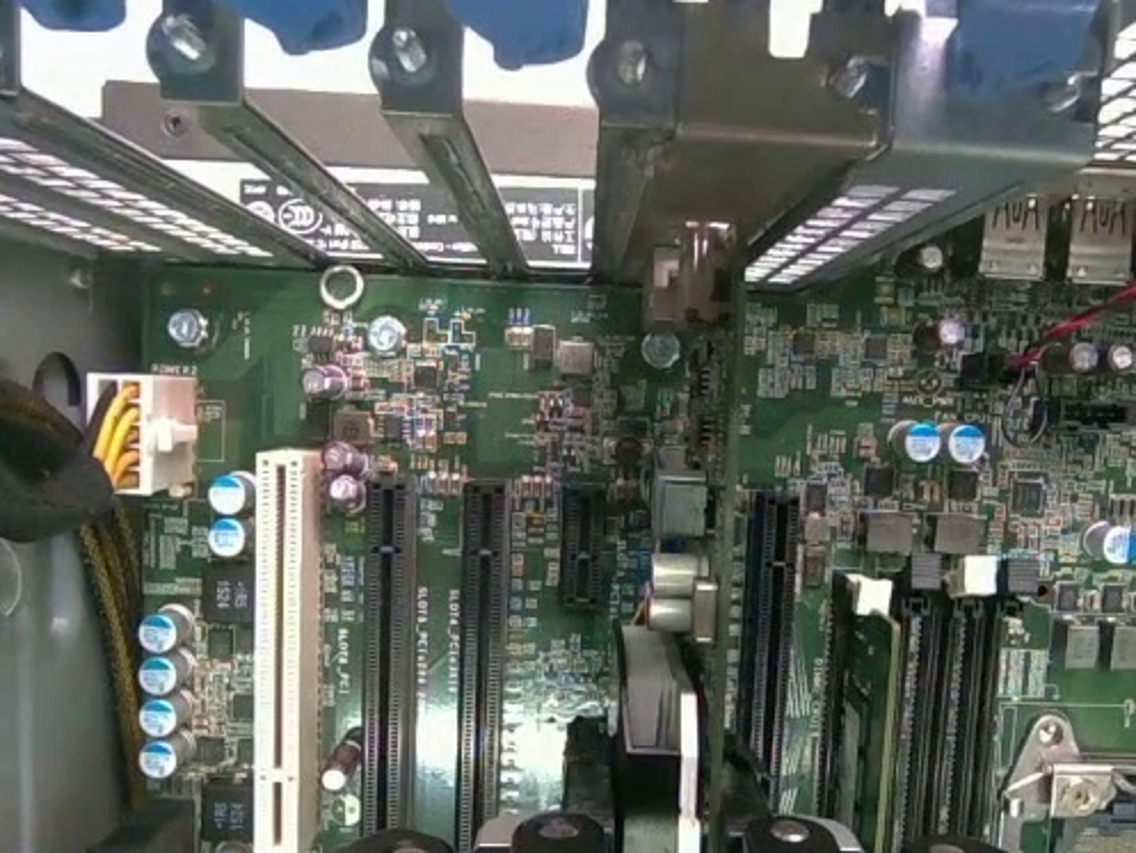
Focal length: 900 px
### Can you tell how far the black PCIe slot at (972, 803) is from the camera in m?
~0.203 m

